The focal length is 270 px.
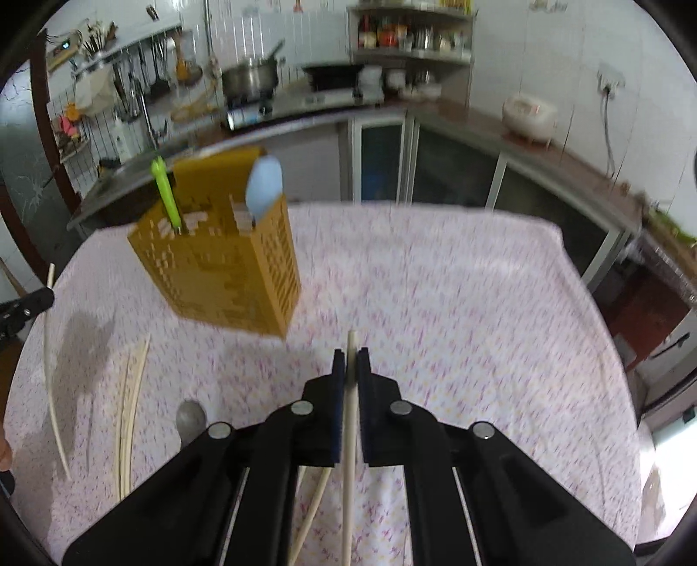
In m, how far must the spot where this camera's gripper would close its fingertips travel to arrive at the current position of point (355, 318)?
0.158

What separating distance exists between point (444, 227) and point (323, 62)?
1504mm

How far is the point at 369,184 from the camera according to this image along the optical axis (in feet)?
4.216

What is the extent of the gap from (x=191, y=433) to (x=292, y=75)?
1.662 meters

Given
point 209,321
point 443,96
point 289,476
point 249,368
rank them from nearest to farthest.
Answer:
point 289,476
point 249,368
point 209,321
point 443,96

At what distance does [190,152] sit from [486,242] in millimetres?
936

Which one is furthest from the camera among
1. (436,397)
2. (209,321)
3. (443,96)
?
(443,96)

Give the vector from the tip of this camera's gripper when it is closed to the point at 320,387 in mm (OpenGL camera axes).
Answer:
(-11, 1, 41)

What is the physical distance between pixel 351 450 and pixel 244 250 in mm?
150

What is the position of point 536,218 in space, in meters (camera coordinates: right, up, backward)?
(0.707, 0.256, -0.812)

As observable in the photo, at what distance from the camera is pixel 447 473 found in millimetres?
47

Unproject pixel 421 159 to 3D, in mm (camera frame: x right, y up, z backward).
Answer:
(361, 636, -1206)

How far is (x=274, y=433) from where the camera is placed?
62mm

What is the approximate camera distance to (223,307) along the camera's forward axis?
0.247 m

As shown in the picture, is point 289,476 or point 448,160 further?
point 448,160

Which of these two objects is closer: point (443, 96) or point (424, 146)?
point (424, 146)

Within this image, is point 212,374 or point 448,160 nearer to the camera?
point 212,374

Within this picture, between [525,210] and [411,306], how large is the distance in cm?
87.0

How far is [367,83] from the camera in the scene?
1217 millimetres

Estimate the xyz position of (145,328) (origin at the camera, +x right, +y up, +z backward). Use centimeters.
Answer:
(-26.4, -5.6, -27.1)

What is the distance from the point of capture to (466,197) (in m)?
1.085

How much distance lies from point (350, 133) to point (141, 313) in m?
1.055

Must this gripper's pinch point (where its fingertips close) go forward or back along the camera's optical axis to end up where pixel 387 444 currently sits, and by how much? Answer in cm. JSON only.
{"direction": "back", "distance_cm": 6.5}

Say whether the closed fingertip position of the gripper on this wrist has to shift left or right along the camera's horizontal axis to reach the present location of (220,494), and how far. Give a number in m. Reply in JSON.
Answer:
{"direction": "left", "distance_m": 0.031}

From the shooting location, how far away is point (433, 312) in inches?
11.37

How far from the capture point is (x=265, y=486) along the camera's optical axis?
43mm

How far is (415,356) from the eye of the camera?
0.835 feet
